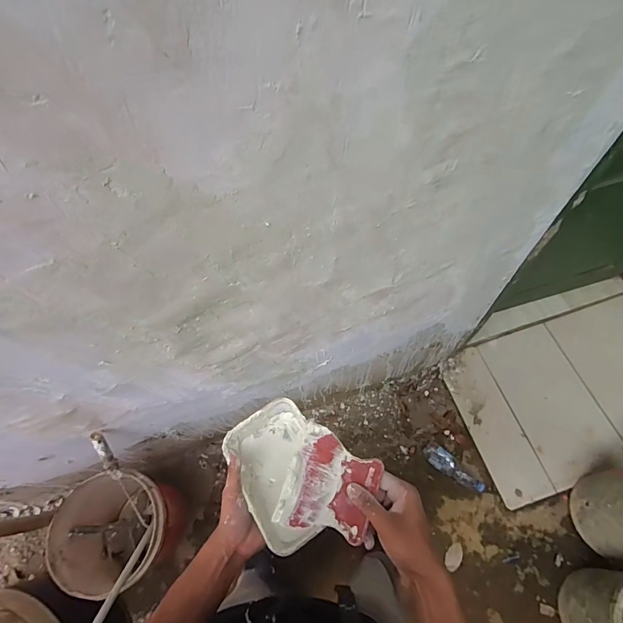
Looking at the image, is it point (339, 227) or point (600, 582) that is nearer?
point (339, 227)

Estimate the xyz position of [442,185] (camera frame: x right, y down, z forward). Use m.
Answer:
(0.210, -0.203, 0.601)

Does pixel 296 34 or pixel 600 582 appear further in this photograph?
pixel 600 582

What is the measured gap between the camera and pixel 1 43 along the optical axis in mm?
292

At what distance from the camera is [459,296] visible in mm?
1065

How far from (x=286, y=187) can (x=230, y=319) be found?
34.7cm

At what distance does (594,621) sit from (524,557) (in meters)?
0.289

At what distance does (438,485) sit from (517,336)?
75.0 cm

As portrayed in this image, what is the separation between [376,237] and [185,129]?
377mm

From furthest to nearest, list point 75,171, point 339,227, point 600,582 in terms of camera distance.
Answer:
1. point 600,582
2. point 339,227
3. point 75,171

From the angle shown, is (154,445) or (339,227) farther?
(154,445)

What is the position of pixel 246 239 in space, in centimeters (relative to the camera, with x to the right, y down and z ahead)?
(-9.9, -10.9, 56.6)

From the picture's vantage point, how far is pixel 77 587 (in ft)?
3.660

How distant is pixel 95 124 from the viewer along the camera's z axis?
363 mm

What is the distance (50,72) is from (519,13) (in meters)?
0.469

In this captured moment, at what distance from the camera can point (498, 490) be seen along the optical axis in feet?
4.710

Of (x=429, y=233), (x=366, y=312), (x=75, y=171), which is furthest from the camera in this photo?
(x=366, y=312)

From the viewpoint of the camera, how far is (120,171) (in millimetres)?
412

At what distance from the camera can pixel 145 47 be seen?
1.060 feet

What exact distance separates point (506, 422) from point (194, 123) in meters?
1.607

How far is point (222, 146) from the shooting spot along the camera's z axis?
425 mm

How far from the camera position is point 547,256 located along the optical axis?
1463 mm

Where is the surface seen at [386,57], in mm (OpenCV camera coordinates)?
(80, -269, 398)
